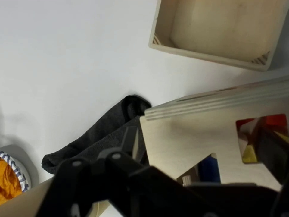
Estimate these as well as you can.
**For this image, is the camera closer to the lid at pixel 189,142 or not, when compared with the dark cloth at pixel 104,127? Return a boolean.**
True

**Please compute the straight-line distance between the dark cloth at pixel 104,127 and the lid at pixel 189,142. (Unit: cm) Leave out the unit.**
19.1

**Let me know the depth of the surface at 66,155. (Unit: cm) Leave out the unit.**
33.9

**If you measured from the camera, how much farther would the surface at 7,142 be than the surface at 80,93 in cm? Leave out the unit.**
9.0

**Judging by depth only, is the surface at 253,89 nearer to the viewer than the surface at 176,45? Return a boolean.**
True

